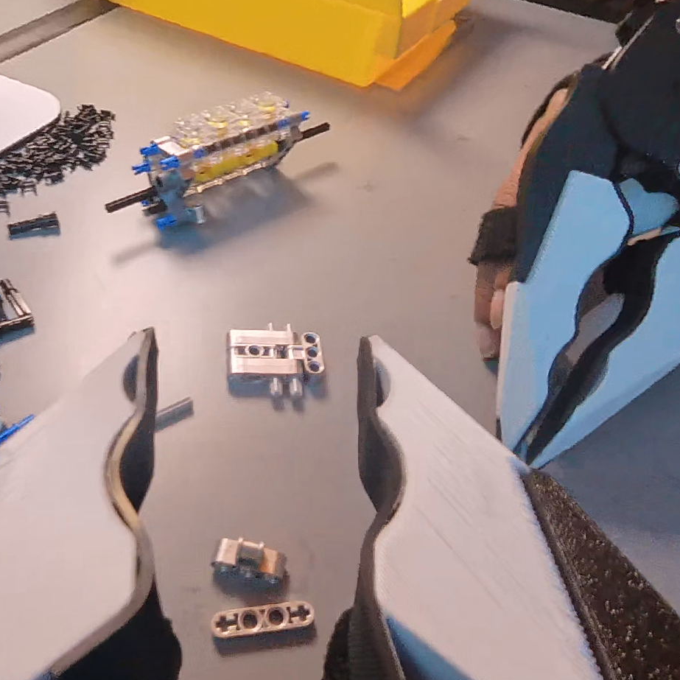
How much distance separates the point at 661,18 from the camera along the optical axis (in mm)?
218

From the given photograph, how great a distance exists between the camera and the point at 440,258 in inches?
12.75

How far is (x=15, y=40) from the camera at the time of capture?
16.61 inches

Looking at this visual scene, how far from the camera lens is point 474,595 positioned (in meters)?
0.073

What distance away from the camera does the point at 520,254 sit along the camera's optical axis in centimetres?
22.2

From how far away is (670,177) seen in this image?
226 mm

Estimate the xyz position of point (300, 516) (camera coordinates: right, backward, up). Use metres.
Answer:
(-0.015, -0.201, -0.063)

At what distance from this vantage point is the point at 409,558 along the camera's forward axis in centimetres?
7.8

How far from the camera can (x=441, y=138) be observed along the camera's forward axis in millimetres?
421

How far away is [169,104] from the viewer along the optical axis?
1.288ft
